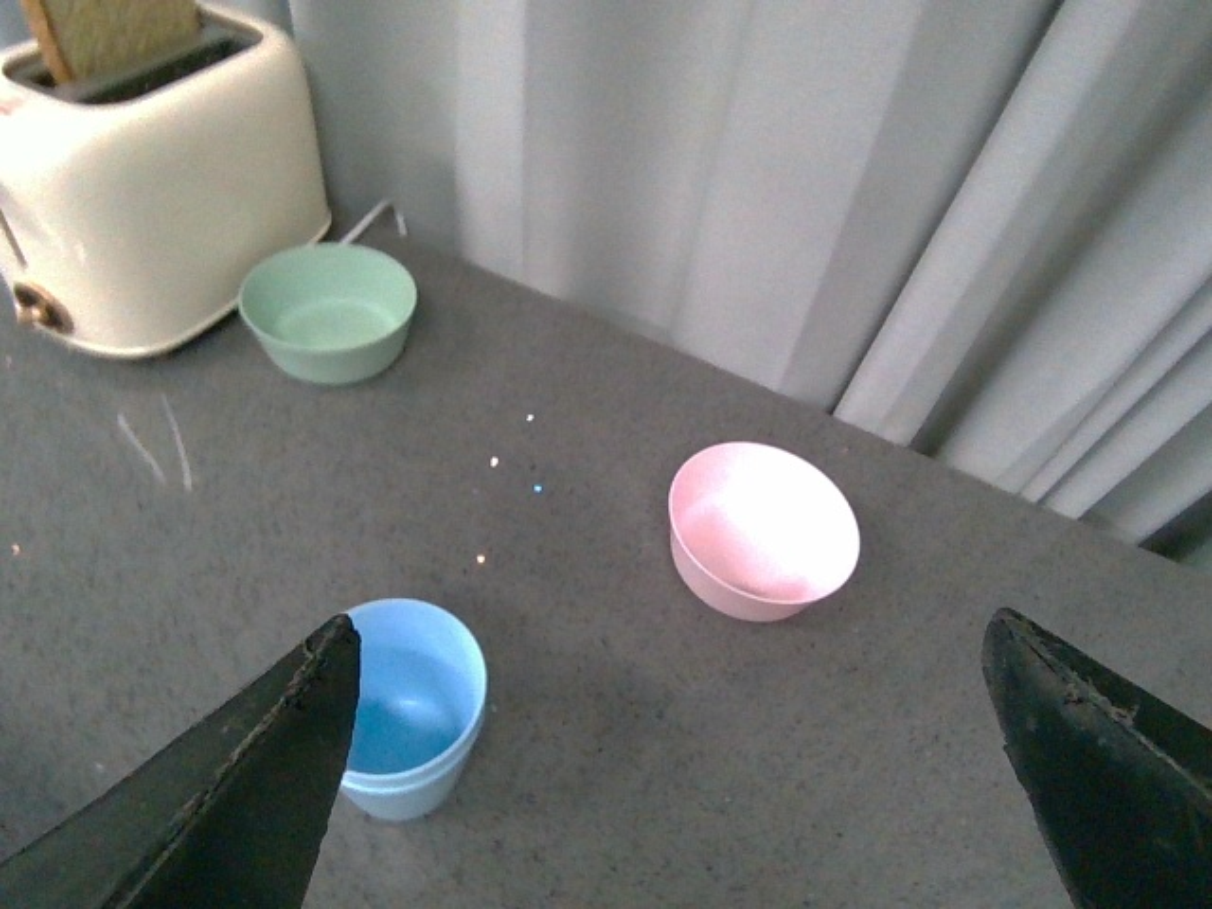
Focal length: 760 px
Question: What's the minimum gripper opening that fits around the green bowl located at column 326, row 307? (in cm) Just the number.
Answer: 12

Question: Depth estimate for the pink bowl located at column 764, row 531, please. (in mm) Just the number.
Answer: 500

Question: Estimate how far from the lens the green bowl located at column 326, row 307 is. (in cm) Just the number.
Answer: 57

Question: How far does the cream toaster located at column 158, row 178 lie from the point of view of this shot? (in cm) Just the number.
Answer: 46

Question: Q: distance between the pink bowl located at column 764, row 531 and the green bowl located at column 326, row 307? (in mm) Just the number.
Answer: 363

